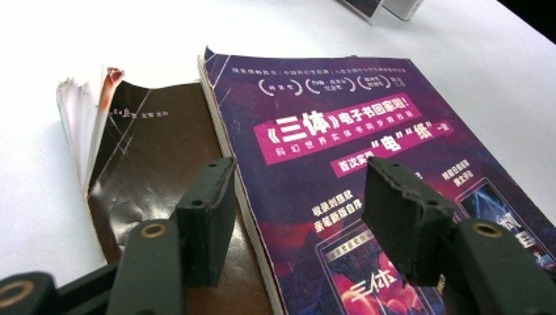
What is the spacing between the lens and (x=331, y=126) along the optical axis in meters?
0.17

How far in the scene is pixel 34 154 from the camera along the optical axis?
0.425 feet

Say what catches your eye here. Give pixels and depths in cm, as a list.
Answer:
- brown book (150, 163): 13.3 cm
- purple book (299, 187): 14.2 cm

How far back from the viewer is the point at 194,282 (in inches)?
2.87

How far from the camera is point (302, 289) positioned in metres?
0.12

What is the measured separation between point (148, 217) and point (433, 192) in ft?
0.35

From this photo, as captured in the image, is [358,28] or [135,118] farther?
[358,28]

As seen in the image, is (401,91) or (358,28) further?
(358,28)

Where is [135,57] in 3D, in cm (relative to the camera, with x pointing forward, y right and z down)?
(18.1, -9.1, -6.4)

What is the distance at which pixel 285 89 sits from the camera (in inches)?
7.05

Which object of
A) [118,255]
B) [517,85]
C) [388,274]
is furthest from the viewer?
[517,85]

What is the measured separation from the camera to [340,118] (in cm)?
17.9

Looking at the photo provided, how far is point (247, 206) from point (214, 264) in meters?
0.06

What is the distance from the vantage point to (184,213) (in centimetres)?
6.9

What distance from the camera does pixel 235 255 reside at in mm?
124

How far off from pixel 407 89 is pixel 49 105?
229 millimetres

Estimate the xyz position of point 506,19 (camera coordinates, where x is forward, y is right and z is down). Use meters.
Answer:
(0.432, 0.350, -0.212)

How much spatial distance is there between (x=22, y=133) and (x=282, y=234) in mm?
131
